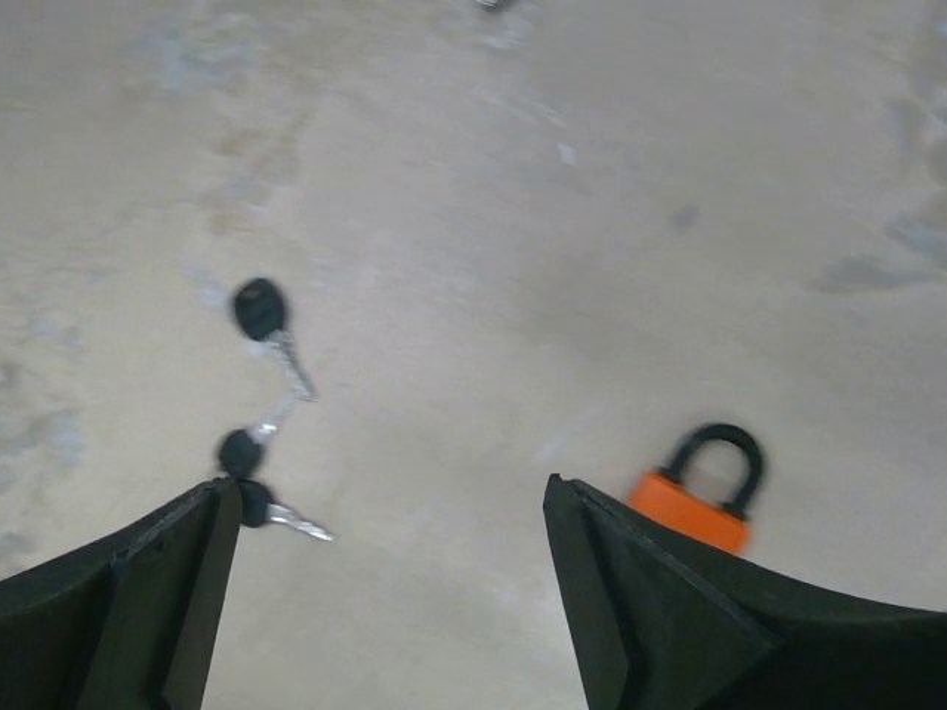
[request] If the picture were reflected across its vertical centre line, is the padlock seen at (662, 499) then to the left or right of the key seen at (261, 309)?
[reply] left
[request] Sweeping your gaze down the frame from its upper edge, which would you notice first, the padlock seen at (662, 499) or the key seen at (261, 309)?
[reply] the key
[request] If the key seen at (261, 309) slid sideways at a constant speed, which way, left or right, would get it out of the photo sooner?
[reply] left
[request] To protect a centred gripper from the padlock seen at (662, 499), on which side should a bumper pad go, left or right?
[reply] right
